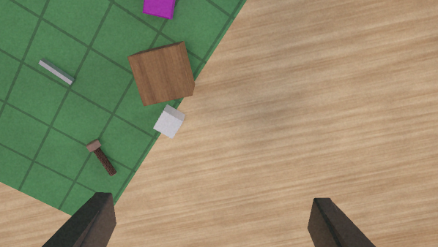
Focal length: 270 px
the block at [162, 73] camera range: 21.3 cm
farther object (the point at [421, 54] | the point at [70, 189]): the point at [70, 189]
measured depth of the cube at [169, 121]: 25.0 cm
